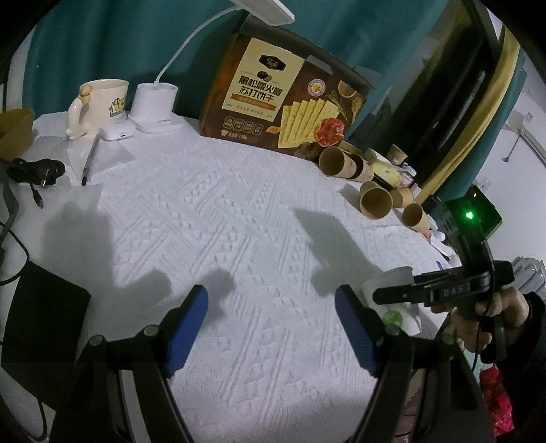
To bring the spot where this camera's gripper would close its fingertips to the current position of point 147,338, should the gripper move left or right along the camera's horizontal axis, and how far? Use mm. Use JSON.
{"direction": "left", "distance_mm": 49}

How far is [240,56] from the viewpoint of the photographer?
26.3cm

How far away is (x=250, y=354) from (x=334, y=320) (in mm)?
106

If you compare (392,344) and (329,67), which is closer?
(392,344)

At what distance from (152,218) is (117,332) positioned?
122 millimetres

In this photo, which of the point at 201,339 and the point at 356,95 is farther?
the point at 356,95

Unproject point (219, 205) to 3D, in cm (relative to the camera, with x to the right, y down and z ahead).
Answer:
(-6.3, -3.3, 25.6)

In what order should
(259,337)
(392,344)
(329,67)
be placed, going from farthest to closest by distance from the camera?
(329,67) > (259,337) > (392,344)

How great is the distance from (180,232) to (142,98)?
28.5 cm

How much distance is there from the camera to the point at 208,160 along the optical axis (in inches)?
12.34

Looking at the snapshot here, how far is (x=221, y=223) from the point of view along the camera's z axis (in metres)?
0.24

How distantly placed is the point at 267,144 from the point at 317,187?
0.472ft

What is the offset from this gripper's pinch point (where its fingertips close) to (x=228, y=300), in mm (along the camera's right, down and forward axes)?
(-37, 27, 48)

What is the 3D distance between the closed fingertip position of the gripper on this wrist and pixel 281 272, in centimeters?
9.9

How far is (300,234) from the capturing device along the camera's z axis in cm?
28.7

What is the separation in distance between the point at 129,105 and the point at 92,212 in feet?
1.05

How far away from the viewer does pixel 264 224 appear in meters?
0.27

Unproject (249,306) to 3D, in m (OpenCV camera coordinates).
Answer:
(-0.019, 0.068, 0.184)

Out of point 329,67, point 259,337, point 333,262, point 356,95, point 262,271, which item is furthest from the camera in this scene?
point 356,95

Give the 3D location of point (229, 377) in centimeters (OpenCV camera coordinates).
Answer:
(-3.1, 11.3, 13.3)

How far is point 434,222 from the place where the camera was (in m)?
0.64

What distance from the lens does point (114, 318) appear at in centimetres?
12.0

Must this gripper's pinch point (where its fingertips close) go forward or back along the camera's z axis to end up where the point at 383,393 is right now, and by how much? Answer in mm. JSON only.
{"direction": "back", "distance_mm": 89}

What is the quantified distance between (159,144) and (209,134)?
0.11 meters

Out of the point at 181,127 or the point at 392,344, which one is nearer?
the point at 392,344

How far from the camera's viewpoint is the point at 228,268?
20.1 centimetres

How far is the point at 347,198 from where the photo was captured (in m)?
0.44
